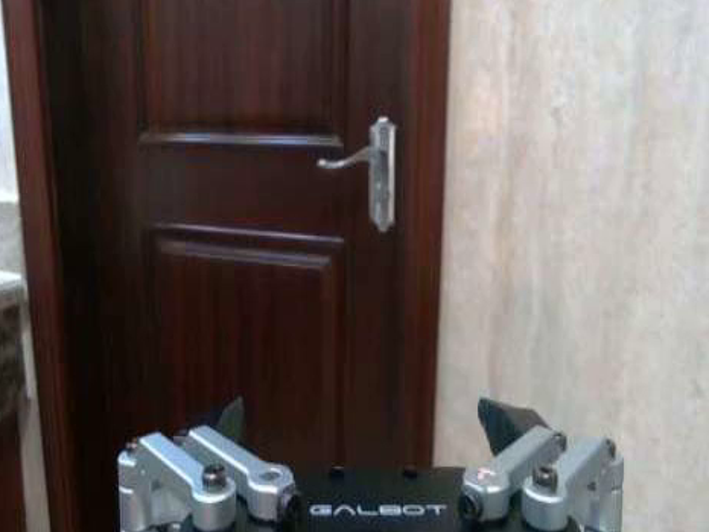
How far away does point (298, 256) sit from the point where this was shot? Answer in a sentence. Measured from the camera, point (298, 256) is 934 millimetres away.
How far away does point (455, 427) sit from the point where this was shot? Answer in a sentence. Measured from the camera, point (455, 427) is 812 millimetres away.
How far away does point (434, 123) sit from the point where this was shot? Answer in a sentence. Measured from the camera, point (434, 123) is 728 millimetres away.
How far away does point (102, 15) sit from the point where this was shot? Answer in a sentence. Measured from the camera, point (102, 15) is 960 millimetres away.
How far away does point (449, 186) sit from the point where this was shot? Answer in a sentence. Measured from the camera, point (449, 186) is 756 millimetres away.
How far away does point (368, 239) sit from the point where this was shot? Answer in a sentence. Measured from the camera, point (368, 239) is 895 millimetres away.
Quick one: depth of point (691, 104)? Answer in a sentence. The camera sees point (691, 104) at a depth of 674 millimetres.
